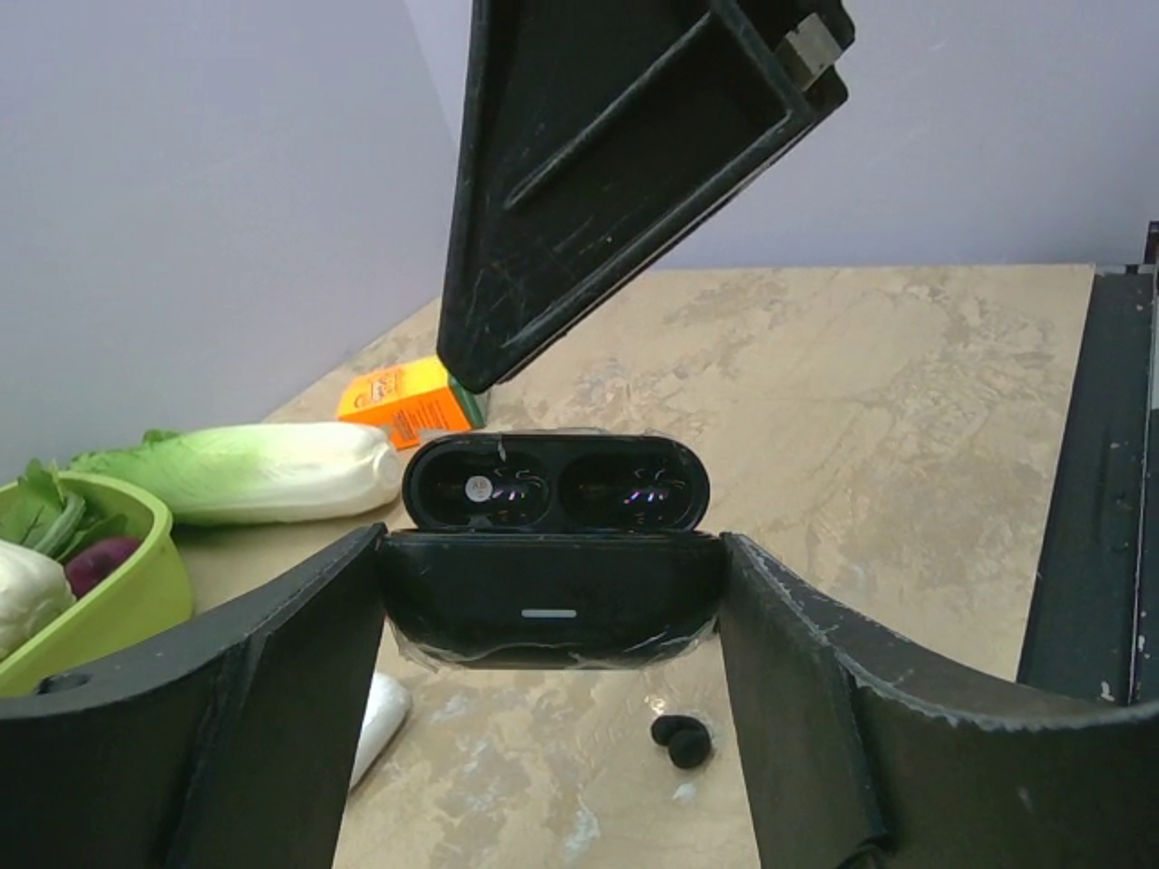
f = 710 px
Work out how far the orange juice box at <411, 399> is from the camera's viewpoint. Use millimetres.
577 millimetres.

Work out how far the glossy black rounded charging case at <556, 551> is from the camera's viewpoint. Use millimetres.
128 millimetres.

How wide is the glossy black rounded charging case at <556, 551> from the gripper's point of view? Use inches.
2.5 inches.

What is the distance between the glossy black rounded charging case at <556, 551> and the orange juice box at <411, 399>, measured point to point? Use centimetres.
47.3 centimetres.

